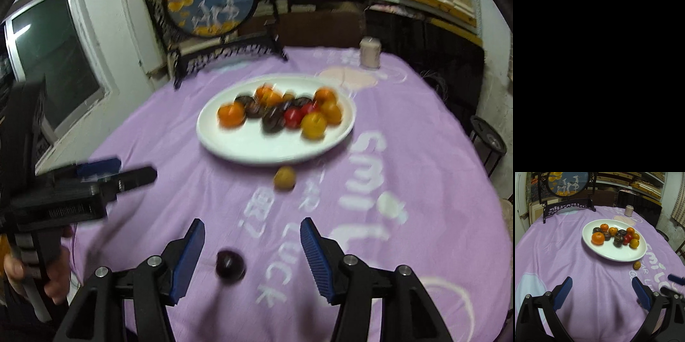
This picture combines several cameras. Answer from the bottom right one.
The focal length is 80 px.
The Euclidean distance from the pink can near x=629, y=210 to the white oval plate near x=614, y=253 measures 0.46m.
Along the camera's viewing axis, the white oval plate near x=614, y=253 is 0.26m out.
From the lens, the small brownish-yellow fruit near x=636, y=265 is about 0.23m away.
In this image, the depth of the pink can near x=629, y=210 is roughly 0.52m.
In camera coordinates, point x=582, y=255 has a depth of 0.25m.
